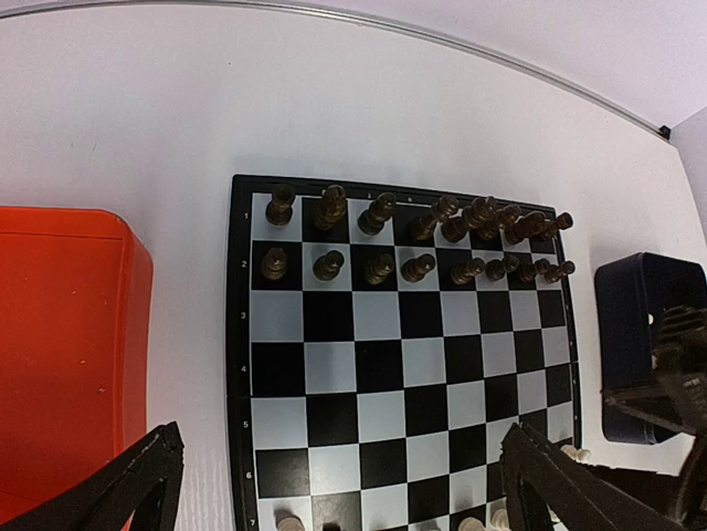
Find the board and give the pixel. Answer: <376, 365>
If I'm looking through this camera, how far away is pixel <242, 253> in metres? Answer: 0.228 metres
